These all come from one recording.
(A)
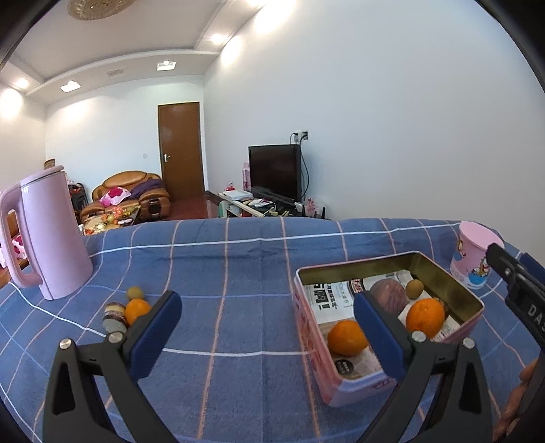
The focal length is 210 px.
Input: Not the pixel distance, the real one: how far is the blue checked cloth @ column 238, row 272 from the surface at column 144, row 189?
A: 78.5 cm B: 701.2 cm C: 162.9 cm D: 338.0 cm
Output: D: 338.0 cm
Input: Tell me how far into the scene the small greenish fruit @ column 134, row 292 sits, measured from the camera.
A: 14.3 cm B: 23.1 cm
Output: B: 23.1 cm
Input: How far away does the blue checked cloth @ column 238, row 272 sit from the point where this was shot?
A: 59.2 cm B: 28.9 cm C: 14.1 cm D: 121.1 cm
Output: B: 28.9 cm
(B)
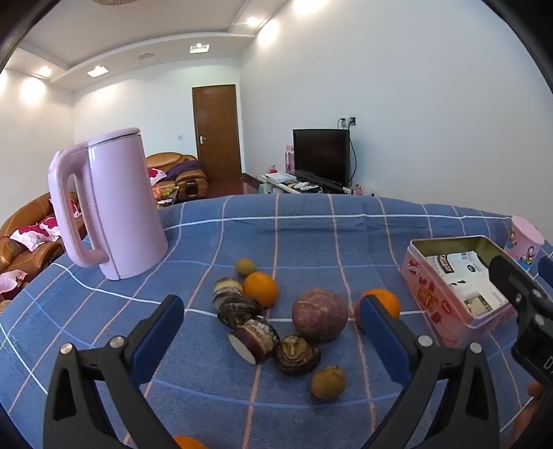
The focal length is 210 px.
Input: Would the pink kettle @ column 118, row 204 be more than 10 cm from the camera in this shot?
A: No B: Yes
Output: B: Yes
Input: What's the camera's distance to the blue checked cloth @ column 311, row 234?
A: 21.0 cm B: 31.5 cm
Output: B: 31.5 cm
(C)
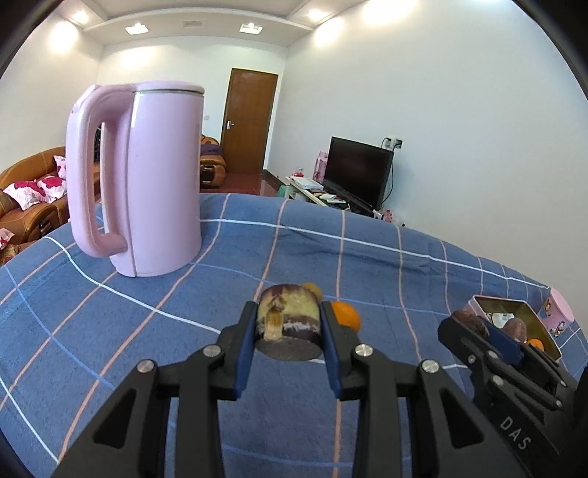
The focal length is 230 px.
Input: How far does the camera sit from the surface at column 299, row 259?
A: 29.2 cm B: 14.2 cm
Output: A: 29.2 cm
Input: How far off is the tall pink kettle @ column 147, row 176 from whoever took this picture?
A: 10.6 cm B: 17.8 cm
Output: B: 17.8 cm
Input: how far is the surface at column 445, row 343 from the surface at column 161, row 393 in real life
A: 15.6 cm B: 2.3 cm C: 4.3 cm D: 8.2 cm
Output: A: 15.6 cm
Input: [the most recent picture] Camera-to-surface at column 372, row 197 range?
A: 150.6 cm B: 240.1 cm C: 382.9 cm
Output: A: 150.6 cm
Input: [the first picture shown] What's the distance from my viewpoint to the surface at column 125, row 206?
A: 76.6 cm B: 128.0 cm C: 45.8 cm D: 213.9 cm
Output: D: 213.9 cm
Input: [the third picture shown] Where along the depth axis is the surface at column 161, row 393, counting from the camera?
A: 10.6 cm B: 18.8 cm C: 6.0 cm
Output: C: 6.0 cm
